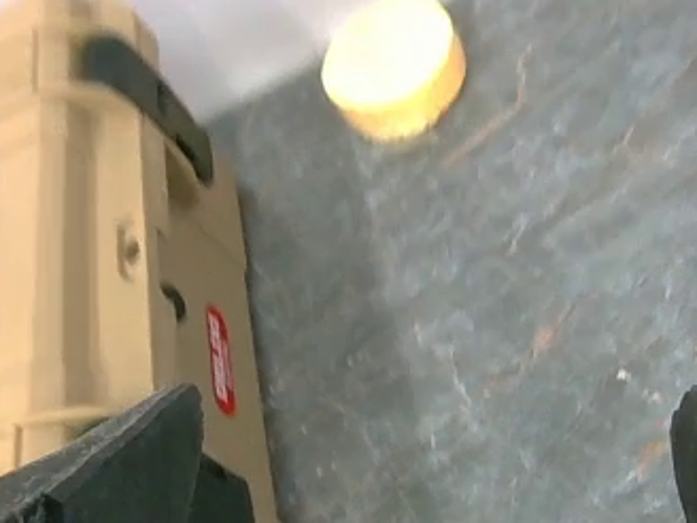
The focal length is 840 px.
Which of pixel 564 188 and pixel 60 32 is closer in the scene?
pixel 60 32

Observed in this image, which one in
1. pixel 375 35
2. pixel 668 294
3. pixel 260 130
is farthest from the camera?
pixel 260 130

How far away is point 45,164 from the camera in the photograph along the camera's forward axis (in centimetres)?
45.4

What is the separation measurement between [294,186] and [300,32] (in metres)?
0.16

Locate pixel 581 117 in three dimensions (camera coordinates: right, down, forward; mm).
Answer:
(167, -103, 589)

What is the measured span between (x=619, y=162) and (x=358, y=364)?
0.23 meters

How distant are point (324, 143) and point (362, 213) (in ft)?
0.28

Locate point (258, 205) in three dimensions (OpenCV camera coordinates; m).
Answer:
(-0.070, -0.044, 0.684)

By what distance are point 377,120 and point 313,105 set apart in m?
0.09

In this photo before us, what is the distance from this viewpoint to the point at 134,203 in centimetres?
45.7

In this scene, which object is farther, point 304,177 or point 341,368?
point 304,177

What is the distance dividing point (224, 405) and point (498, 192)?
0.24m

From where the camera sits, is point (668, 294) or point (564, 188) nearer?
point (668, 294)

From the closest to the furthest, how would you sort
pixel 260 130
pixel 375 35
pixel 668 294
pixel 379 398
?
pixel 668 294 < pixel 379 398 < pixel 375 35 < pixel 260 130

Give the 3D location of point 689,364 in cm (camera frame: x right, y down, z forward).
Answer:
(20.0, 6.0, 46.7)

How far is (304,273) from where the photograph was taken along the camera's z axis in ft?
2.06

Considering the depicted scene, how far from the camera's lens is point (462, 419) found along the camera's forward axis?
51.3cm

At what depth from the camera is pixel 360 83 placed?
643 millimetres

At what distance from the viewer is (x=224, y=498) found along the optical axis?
41.3 centimetres

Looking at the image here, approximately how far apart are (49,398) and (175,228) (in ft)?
0.65

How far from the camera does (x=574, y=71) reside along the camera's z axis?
61.3 cm

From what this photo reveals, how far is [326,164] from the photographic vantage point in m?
0.67

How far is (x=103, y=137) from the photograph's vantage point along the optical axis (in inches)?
18.99
